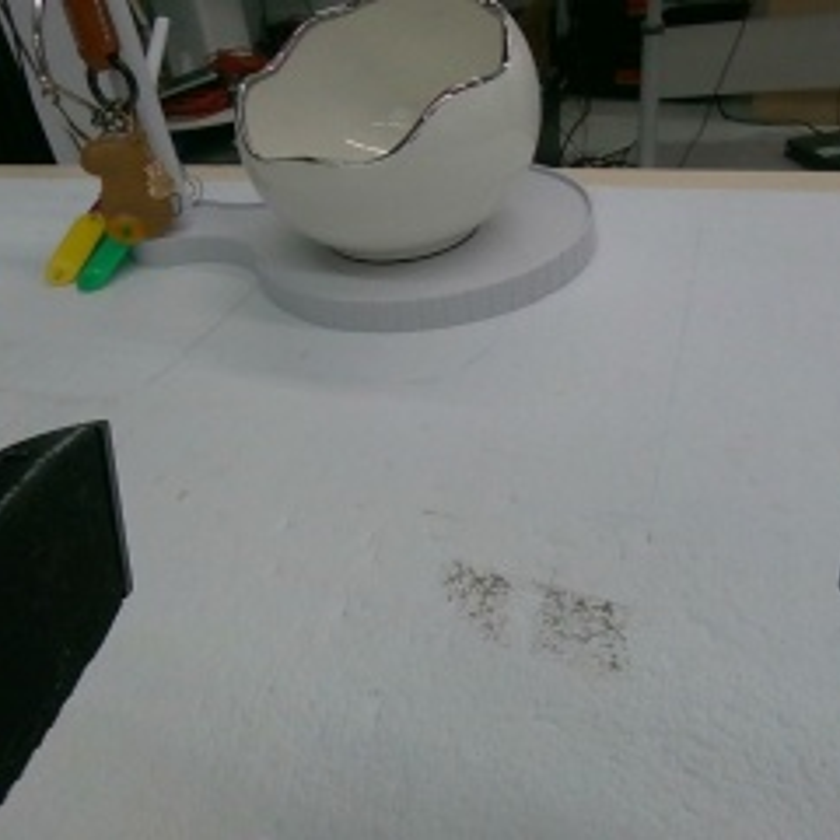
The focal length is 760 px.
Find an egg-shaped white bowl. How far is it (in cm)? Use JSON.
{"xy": [390, 113], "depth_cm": 38.2}
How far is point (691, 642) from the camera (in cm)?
18.6
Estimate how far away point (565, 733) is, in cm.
17.2
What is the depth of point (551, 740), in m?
0.171
